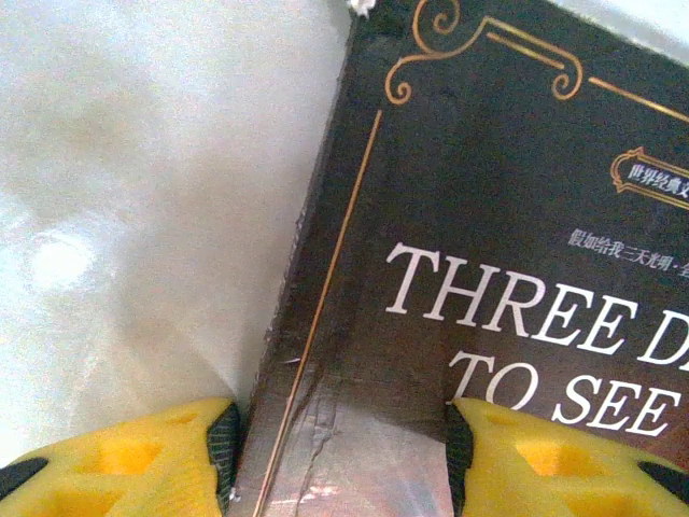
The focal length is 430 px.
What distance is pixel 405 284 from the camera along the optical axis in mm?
74

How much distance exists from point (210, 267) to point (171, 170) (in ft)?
0.058

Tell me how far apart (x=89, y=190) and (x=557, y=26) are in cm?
7.7

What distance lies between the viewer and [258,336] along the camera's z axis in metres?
0.081

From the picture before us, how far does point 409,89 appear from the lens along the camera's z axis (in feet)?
0.208

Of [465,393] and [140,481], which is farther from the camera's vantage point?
[465,393]

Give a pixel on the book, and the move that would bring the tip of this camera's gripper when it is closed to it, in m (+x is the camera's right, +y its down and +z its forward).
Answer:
(484,215), offset (0.024, -0.042, -0.022)

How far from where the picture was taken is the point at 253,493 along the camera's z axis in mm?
87

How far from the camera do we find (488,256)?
75mm

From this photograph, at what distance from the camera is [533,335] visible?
0.082 m

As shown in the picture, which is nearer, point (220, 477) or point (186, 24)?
point (186, 24)

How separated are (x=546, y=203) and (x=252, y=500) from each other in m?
0.082

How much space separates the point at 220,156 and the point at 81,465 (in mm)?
52

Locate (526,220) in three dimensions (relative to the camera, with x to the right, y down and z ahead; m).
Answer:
(0.033, -0.007, 0.073)

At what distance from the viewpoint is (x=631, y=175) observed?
2.89 inches

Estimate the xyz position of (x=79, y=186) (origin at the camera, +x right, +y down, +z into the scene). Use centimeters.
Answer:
(-4.1, -1.2, 6.6)

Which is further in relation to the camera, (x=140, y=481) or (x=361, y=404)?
(x=361, y=404)

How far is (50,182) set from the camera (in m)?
0.065
